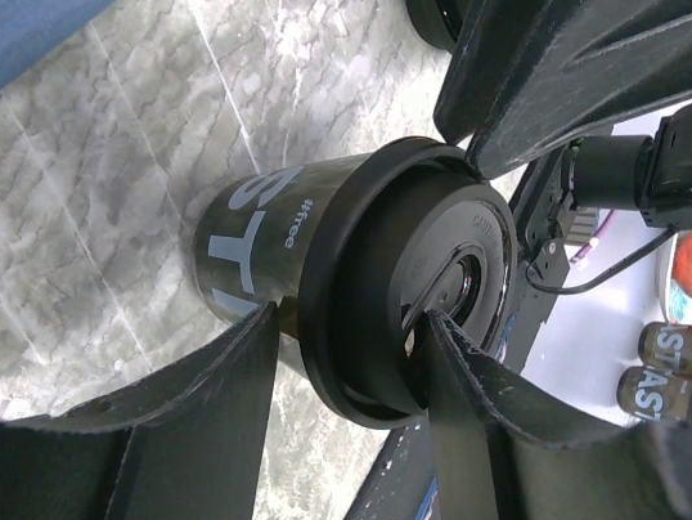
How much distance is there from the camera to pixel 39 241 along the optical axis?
167mm

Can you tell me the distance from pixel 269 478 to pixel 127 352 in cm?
10.3

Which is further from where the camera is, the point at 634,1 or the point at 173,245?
the point at 173,245

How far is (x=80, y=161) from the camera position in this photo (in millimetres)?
172

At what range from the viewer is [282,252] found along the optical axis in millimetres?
148

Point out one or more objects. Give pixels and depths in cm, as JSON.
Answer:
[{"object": "lid", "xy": [403, 297], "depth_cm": 12.9}]

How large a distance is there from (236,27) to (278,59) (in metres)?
0.023

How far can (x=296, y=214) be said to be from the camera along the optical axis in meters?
0.146

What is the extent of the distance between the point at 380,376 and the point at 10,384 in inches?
4.85

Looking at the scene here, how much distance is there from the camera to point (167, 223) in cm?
19.6

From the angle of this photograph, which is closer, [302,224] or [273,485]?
[302,224]

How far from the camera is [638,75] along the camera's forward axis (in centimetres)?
12.7

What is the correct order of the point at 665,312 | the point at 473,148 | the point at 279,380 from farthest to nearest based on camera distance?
the point at 665,312
the point at 279,380
the point at 473,148

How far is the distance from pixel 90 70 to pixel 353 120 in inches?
4.87

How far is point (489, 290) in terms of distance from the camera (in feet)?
0.530

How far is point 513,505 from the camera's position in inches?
2.26

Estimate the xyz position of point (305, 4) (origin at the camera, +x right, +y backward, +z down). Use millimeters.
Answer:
(-18, -226, -115)

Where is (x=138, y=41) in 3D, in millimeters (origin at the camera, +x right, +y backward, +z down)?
(-73, -179, -77)
